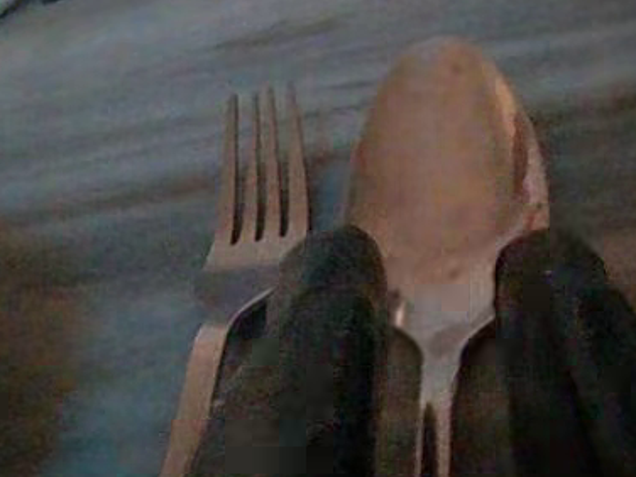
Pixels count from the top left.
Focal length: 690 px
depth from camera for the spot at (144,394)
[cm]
approx. 12.4cm
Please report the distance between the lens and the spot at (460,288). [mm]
approx. 117mm
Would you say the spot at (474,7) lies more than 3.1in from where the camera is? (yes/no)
yes
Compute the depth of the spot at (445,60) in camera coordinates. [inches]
approx. 5.7in
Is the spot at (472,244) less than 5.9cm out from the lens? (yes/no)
no
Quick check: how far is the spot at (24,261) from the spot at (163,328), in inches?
approx. 2.1in
